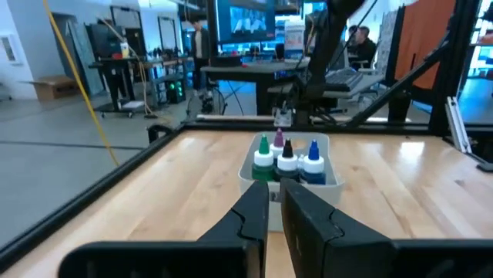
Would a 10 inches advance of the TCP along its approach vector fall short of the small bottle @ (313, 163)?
no

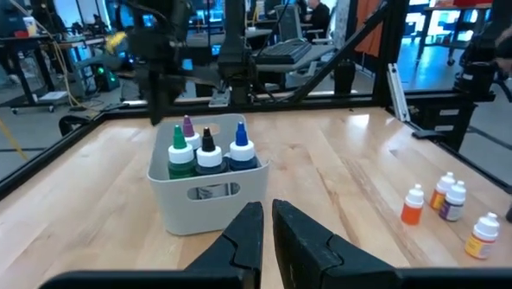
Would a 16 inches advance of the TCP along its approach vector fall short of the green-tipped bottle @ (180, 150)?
no

